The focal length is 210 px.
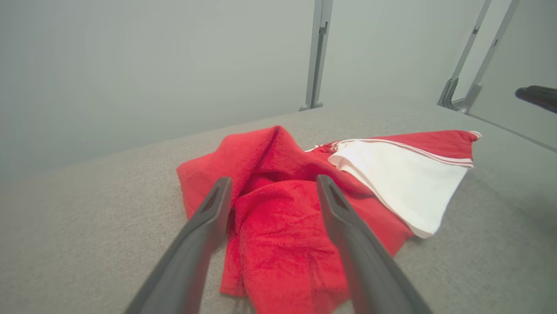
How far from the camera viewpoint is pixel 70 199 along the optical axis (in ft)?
0.758

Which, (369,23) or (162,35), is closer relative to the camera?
(162,35)

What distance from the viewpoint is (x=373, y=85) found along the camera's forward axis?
2.976 feet

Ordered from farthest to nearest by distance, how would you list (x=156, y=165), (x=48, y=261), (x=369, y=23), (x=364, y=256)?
(x=369, y=23)
(x=156, y=165)
(x=48, y=261)
(x=364, y=256)

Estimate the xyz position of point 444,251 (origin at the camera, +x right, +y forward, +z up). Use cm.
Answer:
(15.1, 18.7, -9.0)

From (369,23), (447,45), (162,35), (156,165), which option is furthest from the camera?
(447,45)

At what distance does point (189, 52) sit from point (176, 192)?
1.348 feet

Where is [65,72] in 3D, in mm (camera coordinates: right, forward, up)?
(-436, 424, 164)

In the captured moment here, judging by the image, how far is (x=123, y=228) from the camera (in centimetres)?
19.8

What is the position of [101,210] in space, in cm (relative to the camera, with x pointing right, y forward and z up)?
(-18.0, 21.6, -6.1)

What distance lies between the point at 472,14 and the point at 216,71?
3.936ft

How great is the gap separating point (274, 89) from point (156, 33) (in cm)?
34.8

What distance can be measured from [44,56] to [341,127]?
58.3 cm

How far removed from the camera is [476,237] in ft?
0.657

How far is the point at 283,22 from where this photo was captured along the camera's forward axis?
23.33 inches

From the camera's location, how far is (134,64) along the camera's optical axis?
0.477 m

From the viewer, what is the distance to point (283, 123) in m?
0.396

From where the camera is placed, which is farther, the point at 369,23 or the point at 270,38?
the point at 369,23

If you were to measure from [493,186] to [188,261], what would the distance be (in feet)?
1.194

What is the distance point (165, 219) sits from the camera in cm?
20.7

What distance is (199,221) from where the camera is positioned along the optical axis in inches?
3.00

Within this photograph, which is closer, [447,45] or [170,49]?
[170,49]

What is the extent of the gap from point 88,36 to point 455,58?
145.0 cm
